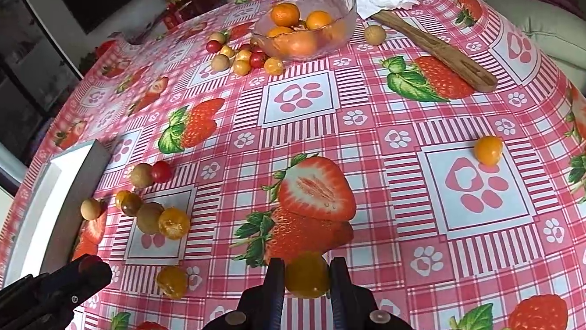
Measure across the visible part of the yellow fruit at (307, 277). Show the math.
Physical size: about 2.1 cm
Edges: (307, 252), (307, 298)
Size in the image = 298 - 252 = 46 px
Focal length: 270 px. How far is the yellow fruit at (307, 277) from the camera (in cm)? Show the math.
Depth = focal length * physical size / size in the image = 270 * 2.1 / 46 = 12.3 cm
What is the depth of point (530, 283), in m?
0.113
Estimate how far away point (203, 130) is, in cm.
26.1
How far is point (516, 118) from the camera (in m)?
0.169
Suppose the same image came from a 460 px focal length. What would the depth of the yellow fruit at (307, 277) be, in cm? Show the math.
Depth = focal length * physical size / size in the image = 460 * 2.1 / 46 = 21.0 cm
